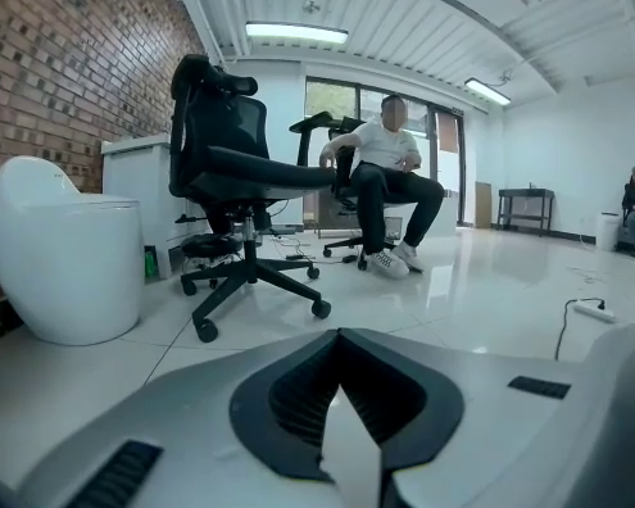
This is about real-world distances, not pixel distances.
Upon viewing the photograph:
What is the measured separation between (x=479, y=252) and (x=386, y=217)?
1.127 metres

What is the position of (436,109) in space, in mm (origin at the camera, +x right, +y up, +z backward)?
(2501, 3003, -2953)

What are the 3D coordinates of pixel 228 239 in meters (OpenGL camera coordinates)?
(-0.453, 0.068, -0.951)

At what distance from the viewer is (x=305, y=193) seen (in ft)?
2.163

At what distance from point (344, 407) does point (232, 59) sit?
3.950 metres

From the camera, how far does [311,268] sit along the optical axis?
3.424ft

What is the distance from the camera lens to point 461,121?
3039 millimetres

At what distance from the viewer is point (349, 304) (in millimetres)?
770

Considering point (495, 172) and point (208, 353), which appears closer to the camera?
point (208, 353)

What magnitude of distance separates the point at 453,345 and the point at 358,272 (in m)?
0.718

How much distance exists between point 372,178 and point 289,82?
273.7cm

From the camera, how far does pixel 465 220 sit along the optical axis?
138.63 inches

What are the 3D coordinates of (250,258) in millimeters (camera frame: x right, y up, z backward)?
(-277, -22, -793)

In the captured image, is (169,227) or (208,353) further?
(169,227)

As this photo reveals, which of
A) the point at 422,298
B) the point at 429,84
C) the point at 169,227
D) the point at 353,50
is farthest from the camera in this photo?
the point at 429,84

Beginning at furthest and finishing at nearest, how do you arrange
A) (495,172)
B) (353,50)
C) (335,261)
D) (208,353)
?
(495,172), (353,50), (335,261), (208,353)

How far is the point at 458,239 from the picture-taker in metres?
2.182

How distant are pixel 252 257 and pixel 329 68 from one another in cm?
339.2

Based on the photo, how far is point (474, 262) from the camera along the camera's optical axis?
1208mm

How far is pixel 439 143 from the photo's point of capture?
10.300 feet

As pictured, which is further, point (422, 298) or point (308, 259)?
point (308, 259)

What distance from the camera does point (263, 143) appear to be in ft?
3.161

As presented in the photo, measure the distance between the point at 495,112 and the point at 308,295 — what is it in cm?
539.1
